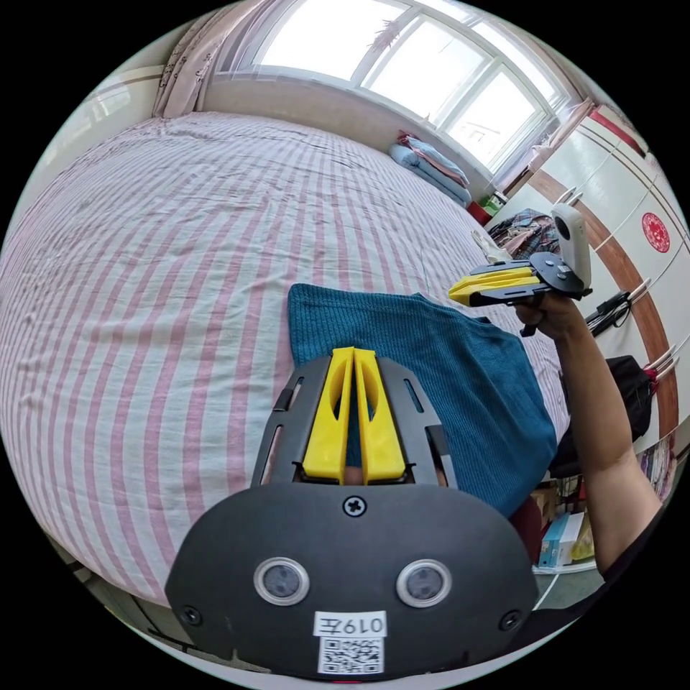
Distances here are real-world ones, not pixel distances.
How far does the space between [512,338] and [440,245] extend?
0.445 meters

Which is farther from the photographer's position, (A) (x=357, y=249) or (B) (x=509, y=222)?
(B) (x=509, y=222)

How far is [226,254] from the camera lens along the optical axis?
0.296 meters

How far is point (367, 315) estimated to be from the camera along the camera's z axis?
0.335 m

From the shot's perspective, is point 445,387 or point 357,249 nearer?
point 445,387

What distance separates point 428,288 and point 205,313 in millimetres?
478

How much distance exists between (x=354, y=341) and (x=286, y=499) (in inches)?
10.20

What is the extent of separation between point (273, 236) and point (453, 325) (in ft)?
1.419

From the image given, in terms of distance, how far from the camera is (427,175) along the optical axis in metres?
1.407

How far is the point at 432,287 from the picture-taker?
48.9 cm

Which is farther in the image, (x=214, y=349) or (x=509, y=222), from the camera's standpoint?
(x=509, y=222)

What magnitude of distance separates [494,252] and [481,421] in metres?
1.256

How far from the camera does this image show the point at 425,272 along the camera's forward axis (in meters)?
0.512

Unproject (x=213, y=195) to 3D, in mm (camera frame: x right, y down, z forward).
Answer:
(-337, -381, 350)

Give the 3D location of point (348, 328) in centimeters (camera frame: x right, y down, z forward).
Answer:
(0.1, -2.9, 30.5)

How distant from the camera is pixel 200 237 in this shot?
0.288 meters

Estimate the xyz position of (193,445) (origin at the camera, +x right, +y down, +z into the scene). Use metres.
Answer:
(-0.168, 0.107, 0.167)

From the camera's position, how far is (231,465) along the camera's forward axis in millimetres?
176

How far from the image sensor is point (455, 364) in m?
0.376

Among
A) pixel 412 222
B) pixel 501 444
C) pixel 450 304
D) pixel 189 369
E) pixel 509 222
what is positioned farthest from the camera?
pixel 509 222

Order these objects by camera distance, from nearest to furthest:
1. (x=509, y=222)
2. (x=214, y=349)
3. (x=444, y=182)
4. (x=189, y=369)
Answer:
(x=189, y=369) → (x=214, y=349) → (x=444, y=182) → (x=509, y=222)

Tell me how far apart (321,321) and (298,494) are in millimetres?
253

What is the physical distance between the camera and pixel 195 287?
250 millimetres
